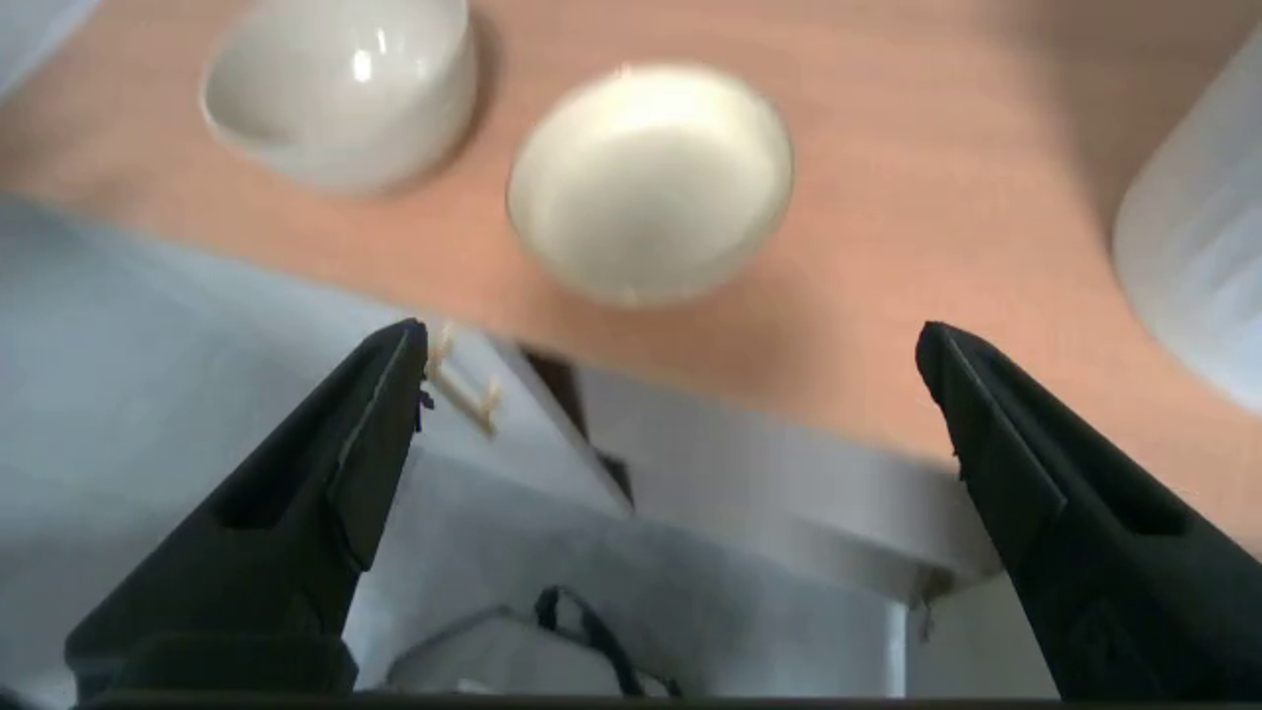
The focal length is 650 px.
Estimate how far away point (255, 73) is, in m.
0.355
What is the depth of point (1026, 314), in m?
0.276
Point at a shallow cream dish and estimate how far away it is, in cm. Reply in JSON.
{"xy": [651, 178], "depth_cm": 34.0}
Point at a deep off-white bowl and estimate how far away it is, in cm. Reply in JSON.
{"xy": [340, 83], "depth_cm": 37.4}
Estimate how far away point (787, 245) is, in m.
0.313
